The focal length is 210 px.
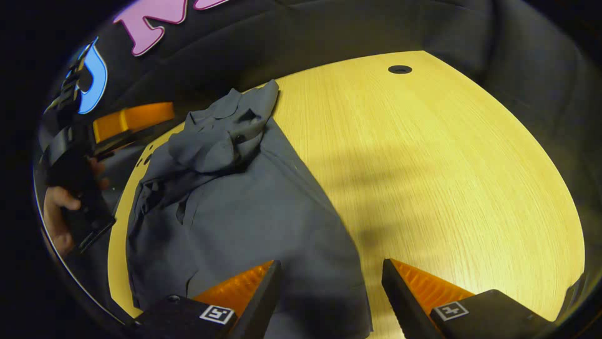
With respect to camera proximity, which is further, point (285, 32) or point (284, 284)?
point (285, 32)

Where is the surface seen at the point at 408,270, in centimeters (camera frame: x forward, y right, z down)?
(10.3, 7.0, 7.6)

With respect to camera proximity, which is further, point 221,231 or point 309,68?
point 309,68

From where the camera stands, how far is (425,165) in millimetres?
201

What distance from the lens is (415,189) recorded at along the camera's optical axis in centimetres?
18.9

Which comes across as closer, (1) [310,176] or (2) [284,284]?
(2) [284,284]

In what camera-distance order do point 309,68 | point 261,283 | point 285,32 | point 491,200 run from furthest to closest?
point 309,68 > point 285,32 > point 491,200 > point 261,283

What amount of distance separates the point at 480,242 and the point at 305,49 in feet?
1.835

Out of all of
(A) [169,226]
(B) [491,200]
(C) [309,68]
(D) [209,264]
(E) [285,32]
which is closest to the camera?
(B) [491,200]

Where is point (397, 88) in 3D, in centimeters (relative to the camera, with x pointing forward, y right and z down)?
(31.2, 17.2, -17.5)

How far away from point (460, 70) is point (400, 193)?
1.769 ft

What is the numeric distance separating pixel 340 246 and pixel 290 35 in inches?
19.90

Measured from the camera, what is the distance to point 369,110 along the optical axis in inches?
11.78

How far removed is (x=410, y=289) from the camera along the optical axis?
0.264 ft

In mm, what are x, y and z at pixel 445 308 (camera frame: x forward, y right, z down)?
(49, 61, 69)

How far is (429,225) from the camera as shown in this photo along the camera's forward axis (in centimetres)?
15.9

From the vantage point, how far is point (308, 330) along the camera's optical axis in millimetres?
131

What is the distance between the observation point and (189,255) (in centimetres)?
23.3

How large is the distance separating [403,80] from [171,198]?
0.522m

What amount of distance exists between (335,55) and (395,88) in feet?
0.806

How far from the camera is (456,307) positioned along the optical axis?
0.149 feet

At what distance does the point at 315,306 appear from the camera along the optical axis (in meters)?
0.148

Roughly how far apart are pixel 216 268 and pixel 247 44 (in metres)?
0.522
